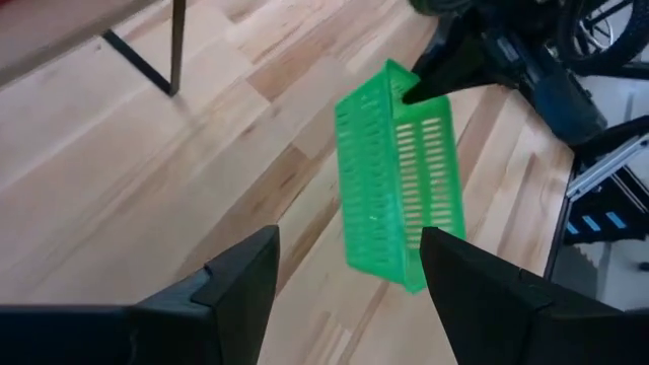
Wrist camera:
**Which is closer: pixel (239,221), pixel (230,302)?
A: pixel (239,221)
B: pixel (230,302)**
B

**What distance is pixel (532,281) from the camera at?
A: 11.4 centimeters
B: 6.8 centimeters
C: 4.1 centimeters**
B

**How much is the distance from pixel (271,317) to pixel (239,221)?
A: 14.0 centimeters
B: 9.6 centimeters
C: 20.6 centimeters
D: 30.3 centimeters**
B

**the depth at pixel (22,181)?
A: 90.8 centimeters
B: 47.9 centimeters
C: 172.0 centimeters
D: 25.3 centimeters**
D

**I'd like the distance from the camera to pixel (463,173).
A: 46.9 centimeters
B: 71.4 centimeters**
A

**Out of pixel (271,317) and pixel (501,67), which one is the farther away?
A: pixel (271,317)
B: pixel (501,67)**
A

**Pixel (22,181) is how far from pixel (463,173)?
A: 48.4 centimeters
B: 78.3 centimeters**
A

